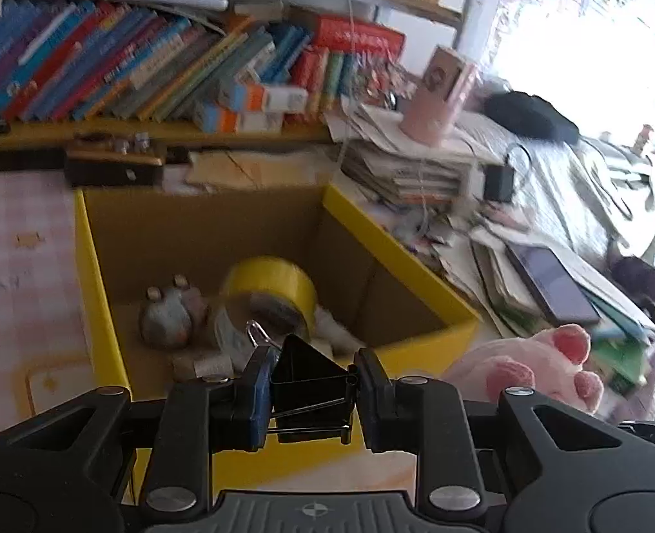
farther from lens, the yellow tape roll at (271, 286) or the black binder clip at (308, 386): the yellow tape roll
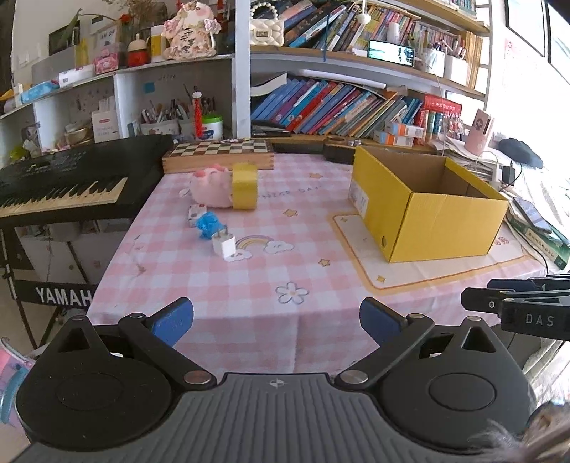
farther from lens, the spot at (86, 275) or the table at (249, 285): the spot at (86, 275)
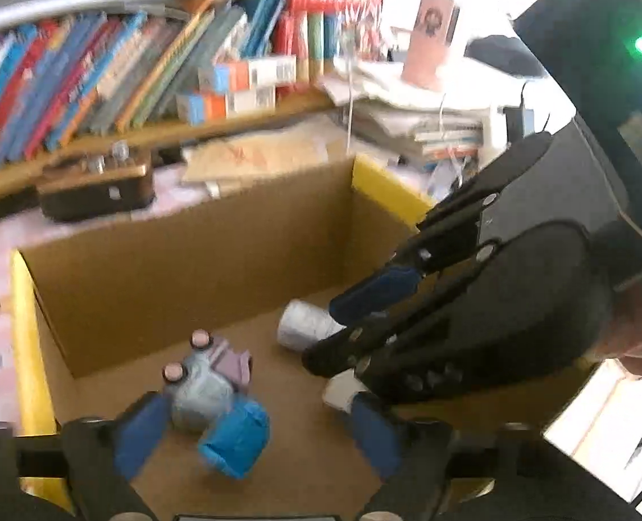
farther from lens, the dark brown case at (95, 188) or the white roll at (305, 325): the dark brown case
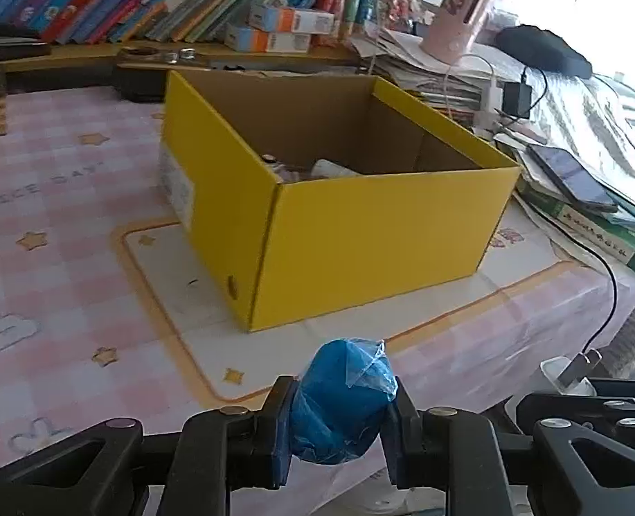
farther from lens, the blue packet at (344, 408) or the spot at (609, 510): the blue packet at (344, 408)
